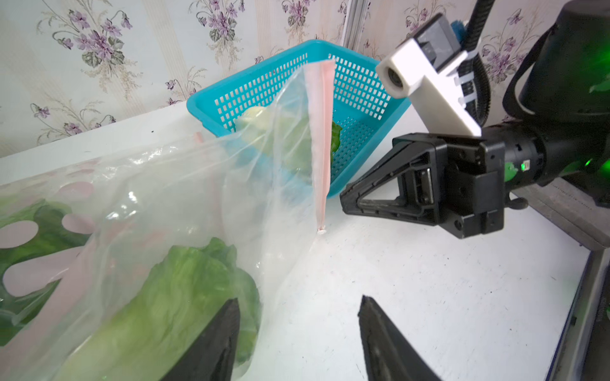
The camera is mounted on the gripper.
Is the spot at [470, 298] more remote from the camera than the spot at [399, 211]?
yes
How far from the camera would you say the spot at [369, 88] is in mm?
467 millimeters
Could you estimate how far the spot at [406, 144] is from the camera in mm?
190 millimeters
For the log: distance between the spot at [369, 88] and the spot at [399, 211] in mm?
364 millimeters
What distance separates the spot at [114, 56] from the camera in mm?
396 millimeters
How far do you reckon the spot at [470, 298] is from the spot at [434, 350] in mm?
89 millimeters
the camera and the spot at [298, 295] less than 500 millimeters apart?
yes
